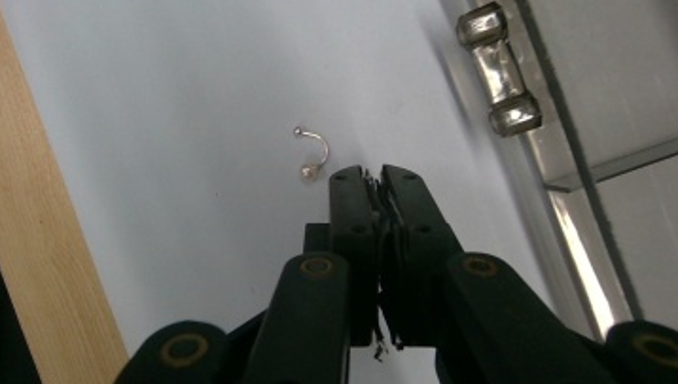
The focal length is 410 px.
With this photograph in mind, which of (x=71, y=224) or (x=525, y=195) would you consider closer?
(x=525, y=195)

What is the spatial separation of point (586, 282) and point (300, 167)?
0.307 feet

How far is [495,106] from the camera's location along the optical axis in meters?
0.107

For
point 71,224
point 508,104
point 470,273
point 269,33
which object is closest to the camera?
point 470,273

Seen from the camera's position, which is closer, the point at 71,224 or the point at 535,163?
the point at 535,163

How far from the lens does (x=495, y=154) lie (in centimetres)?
12.4

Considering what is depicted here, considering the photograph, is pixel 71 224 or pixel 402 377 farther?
pixel 71 224

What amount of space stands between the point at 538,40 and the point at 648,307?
0.089 m

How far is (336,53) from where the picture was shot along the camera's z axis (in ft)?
0.411

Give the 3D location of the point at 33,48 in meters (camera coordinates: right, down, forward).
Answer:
(-0.101, -0.048, 0.132)

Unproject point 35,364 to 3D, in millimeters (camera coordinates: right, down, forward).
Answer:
(-125, 71, 168)

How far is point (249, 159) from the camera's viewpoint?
5.11 inches

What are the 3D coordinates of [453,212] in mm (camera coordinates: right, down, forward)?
(35, 6, 126)

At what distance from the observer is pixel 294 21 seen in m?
0.125

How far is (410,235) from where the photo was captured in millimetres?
77

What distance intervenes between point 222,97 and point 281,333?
0.093m

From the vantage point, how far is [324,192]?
0.129m

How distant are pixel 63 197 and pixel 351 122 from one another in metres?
0.116

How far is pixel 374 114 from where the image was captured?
0.413ft

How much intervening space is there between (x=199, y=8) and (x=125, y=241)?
79 millimetres

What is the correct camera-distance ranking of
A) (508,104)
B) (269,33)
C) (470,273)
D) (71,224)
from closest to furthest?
(470,273) → (508,104) → (269,33) → (71,224)

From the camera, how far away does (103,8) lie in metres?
0.130

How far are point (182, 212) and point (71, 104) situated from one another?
0.052 metres
